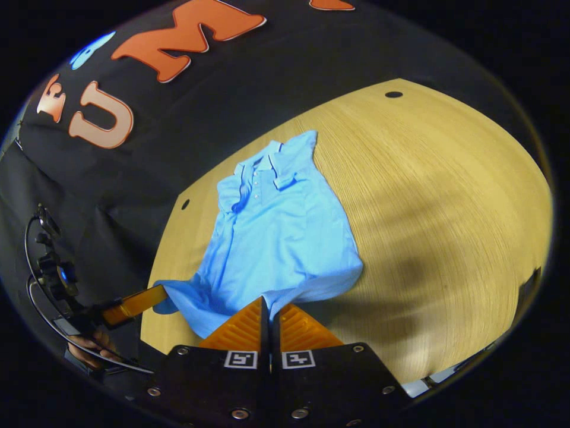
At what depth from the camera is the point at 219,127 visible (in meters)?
0.540

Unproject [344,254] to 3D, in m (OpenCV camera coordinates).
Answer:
(0.075, 0.056, 0.224)

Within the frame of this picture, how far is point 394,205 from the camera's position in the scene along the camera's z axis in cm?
22.6

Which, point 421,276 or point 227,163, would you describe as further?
point 227,163

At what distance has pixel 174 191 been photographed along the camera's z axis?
2.555 feet

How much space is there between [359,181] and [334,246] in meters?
0.128

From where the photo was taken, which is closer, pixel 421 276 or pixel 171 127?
pixel 421 276

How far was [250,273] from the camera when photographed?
0.286 meters

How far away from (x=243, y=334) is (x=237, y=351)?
0.023m

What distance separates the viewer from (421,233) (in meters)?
0.184

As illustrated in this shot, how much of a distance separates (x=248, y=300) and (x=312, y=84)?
0.634 m

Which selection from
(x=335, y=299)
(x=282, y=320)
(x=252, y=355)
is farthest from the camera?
(x=335, y=299)

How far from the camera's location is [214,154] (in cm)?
64.7

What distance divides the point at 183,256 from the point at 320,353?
0.493 m

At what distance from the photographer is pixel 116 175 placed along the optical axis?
56.5 cm

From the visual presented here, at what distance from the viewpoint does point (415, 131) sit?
10.40 inches

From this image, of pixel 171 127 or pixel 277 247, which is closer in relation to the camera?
pixel 277 247

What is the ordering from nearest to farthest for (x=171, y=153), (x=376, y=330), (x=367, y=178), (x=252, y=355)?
(x=252, y=355) → (x=376, y=330) → (x=367, y=178) → (x=171, y=153)

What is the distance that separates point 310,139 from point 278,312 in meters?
0.416

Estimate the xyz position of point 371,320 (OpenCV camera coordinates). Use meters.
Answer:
(0.097, 0.128, 0.161)

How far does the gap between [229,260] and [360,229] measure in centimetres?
23.6

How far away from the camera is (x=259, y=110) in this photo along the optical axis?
0.514 metres

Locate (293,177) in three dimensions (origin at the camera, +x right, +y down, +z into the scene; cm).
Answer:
(1.7, -7.6, 34.4)
